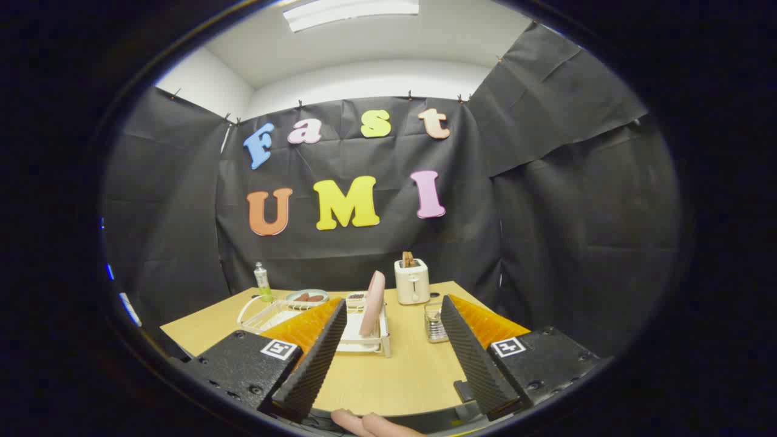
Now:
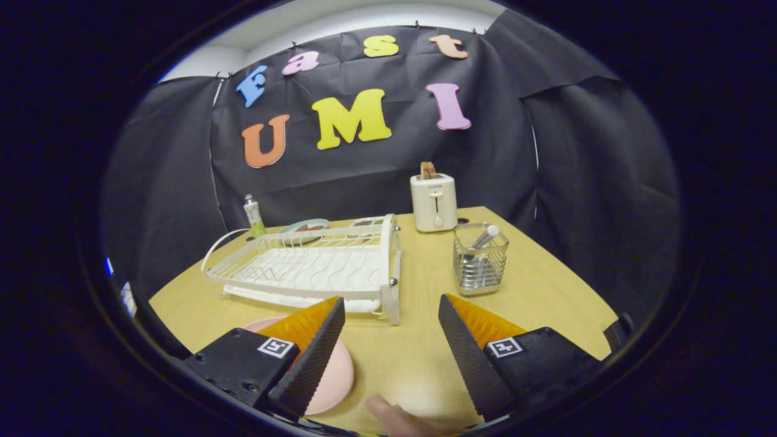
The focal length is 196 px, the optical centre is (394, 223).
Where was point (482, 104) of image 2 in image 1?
[457, 188]
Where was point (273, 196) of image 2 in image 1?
[276, 264]
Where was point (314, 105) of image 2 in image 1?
[315, 186]
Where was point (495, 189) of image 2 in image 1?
[463, 265]
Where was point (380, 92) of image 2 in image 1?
[372, 180]
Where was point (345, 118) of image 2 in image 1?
[341, 203]
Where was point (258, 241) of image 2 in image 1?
[272, 305]
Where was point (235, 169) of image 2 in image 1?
[239, 231]
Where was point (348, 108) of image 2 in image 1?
[345, 193]
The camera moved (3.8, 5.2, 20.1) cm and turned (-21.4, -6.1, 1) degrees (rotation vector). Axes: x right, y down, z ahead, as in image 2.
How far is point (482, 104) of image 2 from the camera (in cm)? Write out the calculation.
In image 1: (457, 188)
Lens distortion: too large to triangulate
Depth by eye ≈ 68.9 cm
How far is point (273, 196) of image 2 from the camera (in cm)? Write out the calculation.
In image 1: (276, 264)
Lens distortion: too large to triangulate
Depth by eye ≈ 86.7 cm
